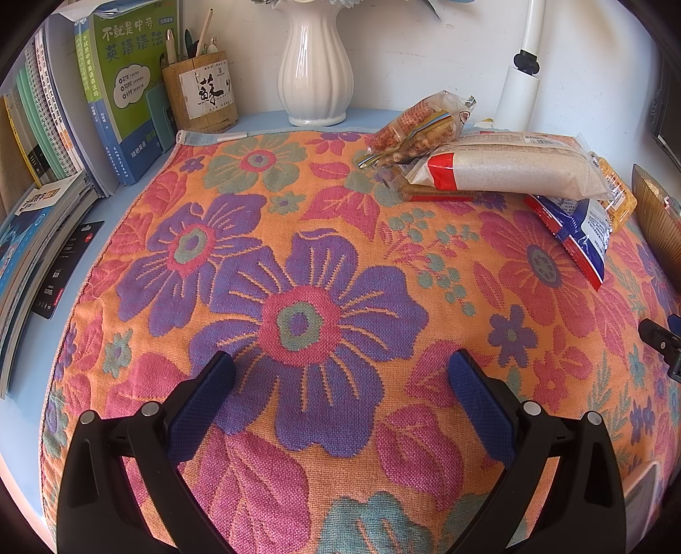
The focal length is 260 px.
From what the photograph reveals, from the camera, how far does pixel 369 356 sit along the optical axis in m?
0.11

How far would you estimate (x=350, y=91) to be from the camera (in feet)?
0.84

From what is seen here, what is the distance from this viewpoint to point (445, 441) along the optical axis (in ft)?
0.29

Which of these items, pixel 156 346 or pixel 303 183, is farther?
pixel 303 183

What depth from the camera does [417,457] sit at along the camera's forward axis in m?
0.09

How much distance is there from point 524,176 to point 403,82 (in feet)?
0.94

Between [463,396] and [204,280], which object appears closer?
[463,396]

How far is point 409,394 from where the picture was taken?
0.10 meters

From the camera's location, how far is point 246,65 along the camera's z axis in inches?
10.78

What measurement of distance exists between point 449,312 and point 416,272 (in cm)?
2.9

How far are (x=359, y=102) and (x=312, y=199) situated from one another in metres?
0.27

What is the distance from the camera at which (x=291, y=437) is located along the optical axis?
0.298 ft

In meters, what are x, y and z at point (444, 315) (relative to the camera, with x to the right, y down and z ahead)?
(0.052, 0.018, 0.124)

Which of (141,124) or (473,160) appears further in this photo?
(141,124)

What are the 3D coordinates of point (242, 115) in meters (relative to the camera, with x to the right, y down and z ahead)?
(-0.158, -0.266, 0.342)

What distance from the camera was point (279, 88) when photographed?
0.24 m

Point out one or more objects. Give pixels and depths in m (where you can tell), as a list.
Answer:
- red band (442,172)
- white lamp post (521,81)
- wooden pen holder (199,91): 0.236 m
- white vase (316,68): 0.216 m
- floral cloth (307,264): 0.143 m

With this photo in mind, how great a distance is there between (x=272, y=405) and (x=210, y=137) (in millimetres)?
300
